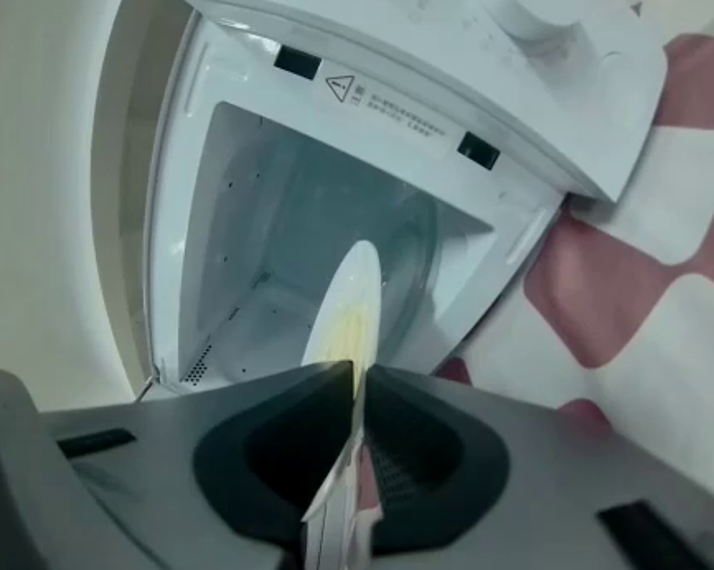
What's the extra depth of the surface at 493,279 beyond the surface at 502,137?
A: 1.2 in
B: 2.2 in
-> B: 2.2 in
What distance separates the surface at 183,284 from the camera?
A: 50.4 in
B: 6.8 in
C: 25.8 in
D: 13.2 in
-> B: 6.8 in
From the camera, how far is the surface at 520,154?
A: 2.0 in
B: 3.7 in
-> B: 3.7 in
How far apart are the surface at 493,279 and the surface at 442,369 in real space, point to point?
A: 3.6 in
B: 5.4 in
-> A: 3.6 in
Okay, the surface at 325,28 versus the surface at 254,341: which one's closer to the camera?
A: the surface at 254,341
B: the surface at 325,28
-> B: the surface at 325,28
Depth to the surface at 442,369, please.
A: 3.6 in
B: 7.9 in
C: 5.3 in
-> B: 7.9 in
